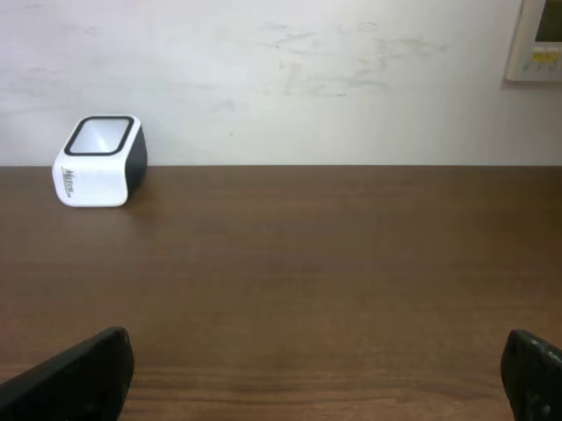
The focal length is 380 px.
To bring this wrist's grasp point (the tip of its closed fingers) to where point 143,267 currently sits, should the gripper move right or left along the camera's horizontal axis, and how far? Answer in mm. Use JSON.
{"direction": "left", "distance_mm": 149}

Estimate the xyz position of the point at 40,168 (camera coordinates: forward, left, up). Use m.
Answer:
(0.633, 0.378, 0.066)

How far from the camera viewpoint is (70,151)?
0.514m

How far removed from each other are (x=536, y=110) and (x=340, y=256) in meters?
0.439

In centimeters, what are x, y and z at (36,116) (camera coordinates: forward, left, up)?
(61.1, 37.1, 14.4)

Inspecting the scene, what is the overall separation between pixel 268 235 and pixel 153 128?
294 millimetres

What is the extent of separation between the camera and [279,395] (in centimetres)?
27.0

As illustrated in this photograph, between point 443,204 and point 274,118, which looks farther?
point 274,118

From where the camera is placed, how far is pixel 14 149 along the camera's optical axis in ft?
2.098

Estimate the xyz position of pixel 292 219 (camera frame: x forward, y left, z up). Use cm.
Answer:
(48.1, -1.5, -1.1)

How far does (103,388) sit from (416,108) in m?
0.591

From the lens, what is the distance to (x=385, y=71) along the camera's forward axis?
1.827 feet

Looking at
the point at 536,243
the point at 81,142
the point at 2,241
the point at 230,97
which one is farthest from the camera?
the point at 230,97

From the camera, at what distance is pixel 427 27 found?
0.524 m

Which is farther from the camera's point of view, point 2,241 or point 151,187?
point 151,187

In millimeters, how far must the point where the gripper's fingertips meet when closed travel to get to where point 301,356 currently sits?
219

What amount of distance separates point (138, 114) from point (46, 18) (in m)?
0.164

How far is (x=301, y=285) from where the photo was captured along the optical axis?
1.216ft

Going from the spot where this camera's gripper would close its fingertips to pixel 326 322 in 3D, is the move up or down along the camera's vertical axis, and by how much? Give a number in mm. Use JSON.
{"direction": "down", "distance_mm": 63}

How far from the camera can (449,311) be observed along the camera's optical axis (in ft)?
1.090

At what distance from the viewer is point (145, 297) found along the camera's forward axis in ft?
1.197

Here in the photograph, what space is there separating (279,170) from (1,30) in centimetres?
42.6

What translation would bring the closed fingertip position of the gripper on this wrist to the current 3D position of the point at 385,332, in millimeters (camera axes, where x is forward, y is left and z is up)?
(220, -80, -69)

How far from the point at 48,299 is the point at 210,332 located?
0.530 feet

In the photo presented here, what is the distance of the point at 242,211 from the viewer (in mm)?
502

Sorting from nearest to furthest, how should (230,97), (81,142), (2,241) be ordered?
(2,241) < (81,142) < (230,97)

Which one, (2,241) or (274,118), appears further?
(274,118)
